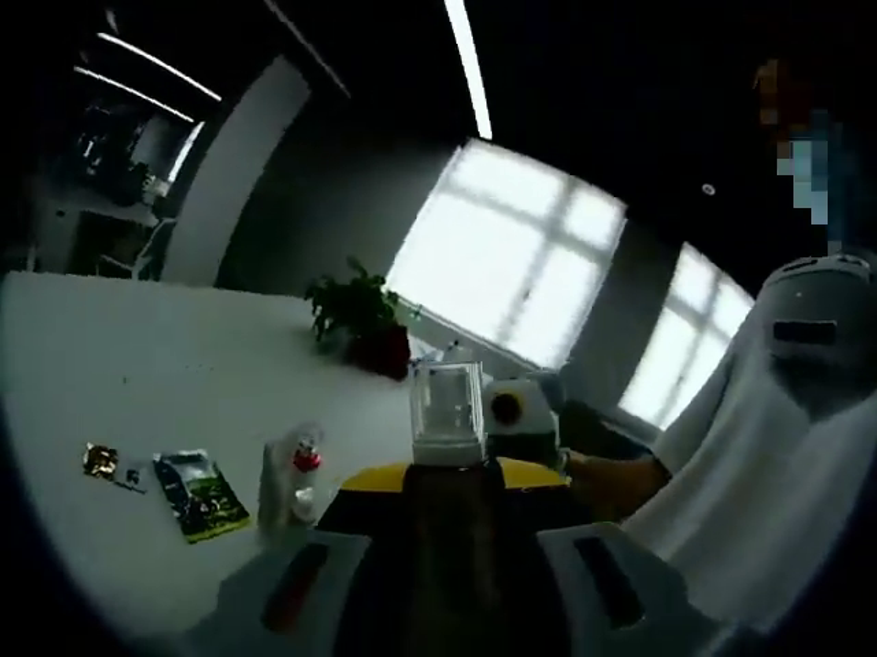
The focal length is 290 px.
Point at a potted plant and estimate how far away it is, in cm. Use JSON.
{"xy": [354, 308], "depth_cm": 103.6}
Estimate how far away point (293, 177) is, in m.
2.78
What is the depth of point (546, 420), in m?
0.22
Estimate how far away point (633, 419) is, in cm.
216.5
